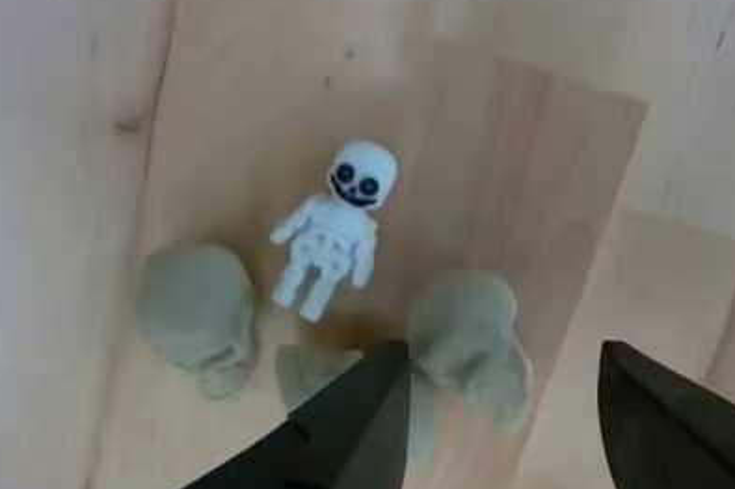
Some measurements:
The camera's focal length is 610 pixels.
Input: Swinging the camera left or right: which one points it more away from the beige-grey skull at (200, 324)?
Output: right
Input: Should a centred tool travel away from or towards the right side of the frame to grab the beige-grey skull at (200, 324)?
Output: away from
Input: In pixel coordinates with the origin at the top-left and y increasing downward, which has the larger y value: the white skeleton at (334, 220) or the beige-grey skull at (200, 324)?
Output: the beige-grey skull
